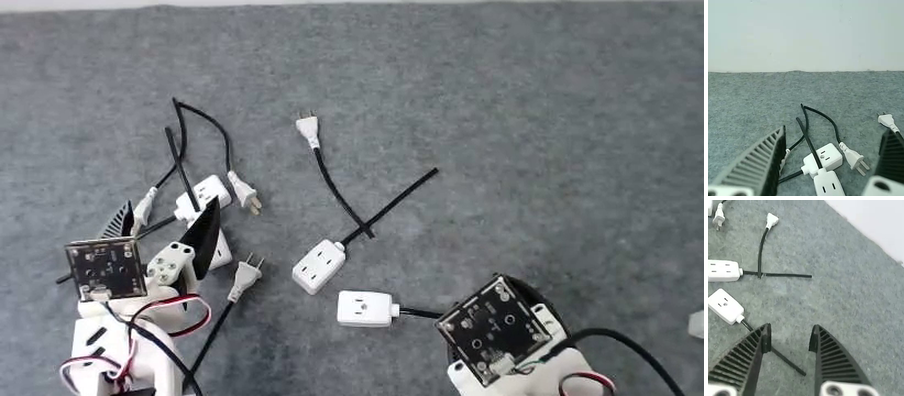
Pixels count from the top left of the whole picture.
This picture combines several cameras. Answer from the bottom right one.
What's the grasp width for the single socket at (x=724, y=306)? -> Somewhere near 32 mm.
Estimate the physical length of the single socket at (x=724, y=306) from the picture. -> It comes to about 56 mm.
